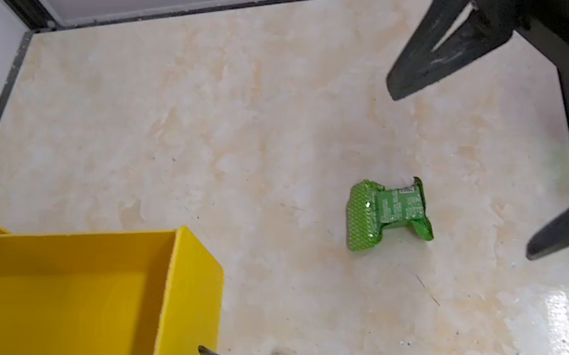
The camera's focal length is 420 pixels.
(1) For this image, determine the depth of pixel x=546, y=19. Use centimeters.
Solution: 21.3 centimetres
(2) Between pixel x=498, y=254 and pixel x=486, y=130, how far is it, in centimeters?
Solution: 13.0 centimetres
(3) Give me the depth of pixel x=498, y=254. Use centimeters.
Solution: 37.4 centimetres
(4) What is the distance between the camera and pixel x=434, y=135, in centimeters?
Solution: 44.9 centimetres
